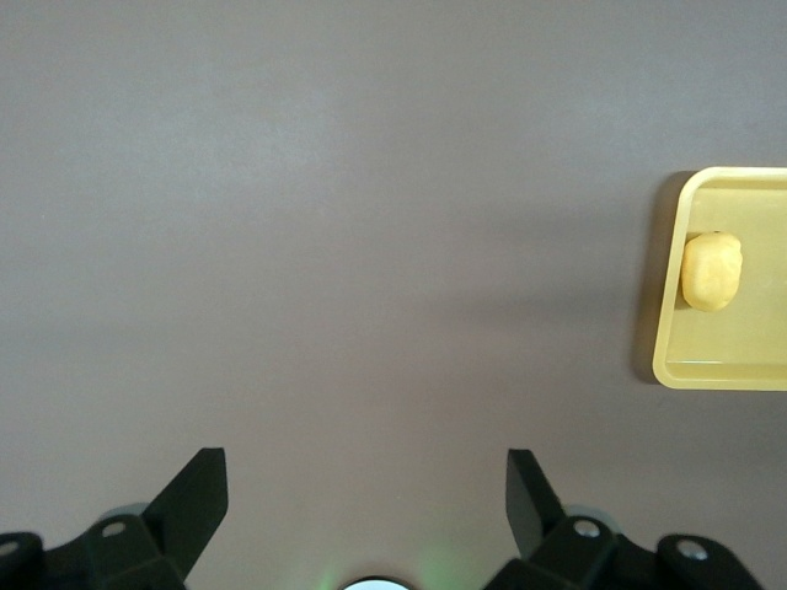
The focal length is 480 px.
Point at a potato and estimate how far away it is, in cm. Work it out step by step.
Pixel: (711, 255)
Opposite edges: (711, 232), (711, 311)
Size in pixels = 311 - 232 = 79 px
True size: about 8.8 cm
Depth = focal length * true size / size in pixels = 480 * 8.8 / 79 = 53.5 cm
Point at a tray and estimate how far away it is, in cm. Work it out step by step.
Pixel: (733, 347)
Opposite edges: (719, 167), (719, 389)
Size in pixels = 389 - 167 = 222 px
True size: about 26.5 cm
Depth = focal length * true size / size in pixels = 480 * 26.5 / 222 = 57.3 cm
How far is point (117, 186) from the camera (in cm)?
55.1
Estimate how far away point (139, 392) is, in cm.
61.4
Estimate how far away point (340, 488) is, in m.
0.640
